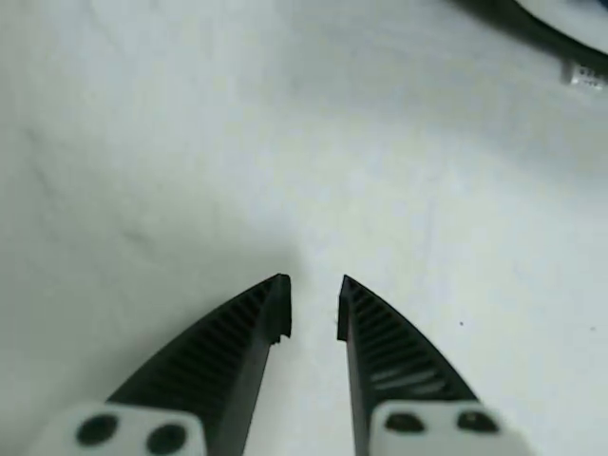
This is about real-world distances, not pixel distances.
As the crow flies, the spot at pixel (13, 183) to the spot at pixel (373, 257) is 11.1cm.
The camera sees the spot at pixel (373, 257) at a depth of 14.6cm.
Relative to the camera, the spot at pixel (588, 166) sits at a depth of 17.0cm.
The spot at pixel (561, 408) has a depth from the camera of 15.8cm.
Looking through the camera, the spot at pixel (37, 249) is about 12.3cm away.
The depth of the spot at pixel (13, 183) is 12.4cm.
The distance of the spot at pixel (166, 90) from the spot at pixel (188, 179) is about 2.9cm.
